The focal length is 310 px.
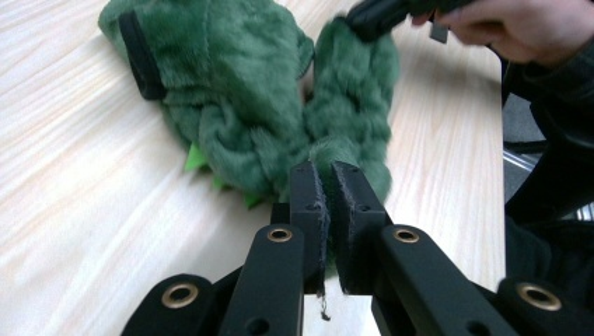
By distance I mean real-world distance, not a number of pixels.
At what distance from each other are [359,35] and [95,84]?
0.630 feet

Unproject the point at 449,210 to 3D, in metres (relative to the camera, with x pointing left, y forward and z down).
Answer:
(-0.112, 0.224, 0.031)

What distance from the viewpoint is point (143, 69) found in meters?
0.166

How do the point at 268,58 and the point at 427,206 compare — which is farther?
the point at 427,206

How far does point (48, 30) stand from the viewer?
238 mm

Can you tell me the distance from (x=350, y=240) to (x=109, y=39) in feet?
0.801

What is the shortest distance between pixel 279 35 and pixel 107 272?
15.8cm

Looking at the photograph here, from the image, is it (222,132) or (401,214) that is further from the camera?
(401,214)

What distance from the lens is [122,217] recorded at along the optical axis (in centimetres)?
17.0

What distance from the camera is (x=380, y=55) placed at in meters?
0.209

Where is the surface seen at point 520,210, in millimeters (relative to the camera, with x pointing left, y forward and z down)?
(-317, 429, 60)

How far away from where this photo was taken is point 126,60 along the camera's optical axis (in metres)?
0.236

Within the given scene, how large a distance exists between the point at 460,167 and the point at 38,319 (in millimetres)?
286

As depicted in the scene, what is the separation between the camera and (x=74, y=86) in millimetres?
213

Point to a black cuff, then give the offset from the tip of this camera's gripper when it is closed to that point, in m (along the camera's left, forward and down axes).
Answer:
(140, 56), offset (0.094, 0.049, -0.068)

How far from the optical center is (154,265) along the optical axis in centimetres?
16.0

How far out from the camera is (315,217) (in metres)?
0.083

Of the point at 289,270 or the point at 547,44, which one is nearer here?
the point at 289,270

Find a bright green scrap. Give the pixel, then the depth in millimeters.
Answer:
[195,158], 192 millimeters
